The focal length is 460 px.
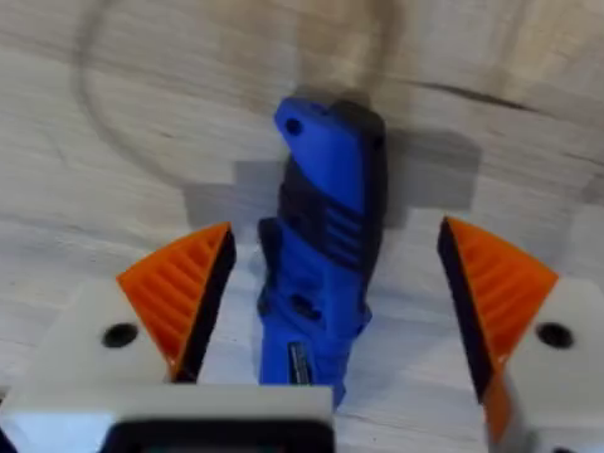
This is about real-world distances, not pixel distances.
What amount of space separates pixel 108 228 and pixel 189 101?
0.270 feet

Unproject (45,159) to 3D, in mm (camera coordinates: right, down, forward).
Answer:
(-119, -31, 219)

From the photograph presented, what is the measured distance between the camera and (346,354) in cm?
22.5

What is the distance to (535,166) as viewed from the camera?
0.211m

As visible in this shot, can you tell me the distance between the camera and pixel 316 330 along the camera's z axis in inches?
8.67

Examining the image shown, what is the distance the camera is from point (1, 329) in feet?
0.917

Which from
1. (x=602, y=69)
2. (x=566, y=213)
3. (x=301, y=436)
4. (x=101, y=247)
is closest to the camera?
(x=301, y=436)

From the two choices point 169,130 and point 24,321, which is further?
point 24,321

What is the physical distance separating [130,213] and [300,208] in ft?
0.311

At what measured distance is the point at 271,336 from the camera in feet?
0.747

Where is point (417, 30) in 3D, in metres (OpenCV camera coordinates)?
(0.047, -0.079, 0.183)

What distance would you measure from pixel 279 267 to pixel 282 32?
10.0cm

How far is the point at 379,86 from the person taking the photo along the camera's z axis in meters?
0.195

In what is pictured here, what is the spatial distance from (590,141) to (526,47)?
0.184 feet

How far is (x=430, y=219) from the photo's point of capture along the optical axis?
22.8 centimetres

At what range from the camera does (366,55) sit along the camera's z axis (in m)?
0.189

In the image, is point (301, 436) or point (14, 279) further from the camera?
point (14, 279)

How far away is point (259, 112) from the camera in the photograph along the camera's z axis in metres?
0.203

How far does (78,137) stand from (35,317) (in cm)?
12.3

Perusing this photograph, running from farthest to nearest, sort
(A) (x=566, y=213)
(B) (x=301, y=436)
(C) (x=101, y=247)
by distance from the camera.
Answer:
(C) (x=101, y=247)
(A) (x=566, y=213)
(B) (x=301, y=436)

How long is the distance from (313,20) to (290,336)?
14.3 cm

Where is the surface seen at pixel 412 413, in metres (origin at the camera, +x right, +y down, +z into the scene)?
(0.074, 0.126, 0.308)

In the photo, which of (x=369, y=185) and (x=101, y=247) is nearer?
(x=369, y=185)
